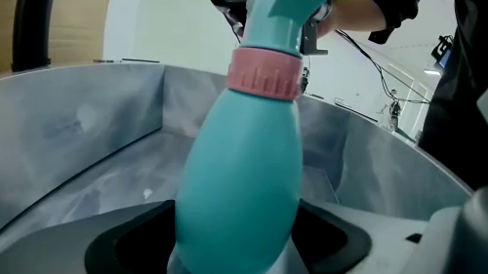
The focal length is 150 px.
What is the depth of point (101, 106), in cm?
15.4
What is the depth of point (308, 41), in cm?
16.7
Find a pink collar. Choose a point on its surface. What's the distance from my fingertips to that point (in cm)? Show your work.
Where the fingertips would meet: pixel (244, 196), depth ≈ 11.0 cm
Pink collar: pixel (264, 73), depth ≈ 5.2 cm
Forward = object depth − fingertip depth = 5.2 − 11.0 = -5.8 cm
Right of the fingertips ≈ 0.3 cm
Down from the fingertips ≈ -7.4 cm
Straight-line distance = √(forward² + right² + down²) = √((-5.8)² + 0.3² + (-7.4)²) = 9.4 cm
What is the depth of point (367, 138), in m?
0.161
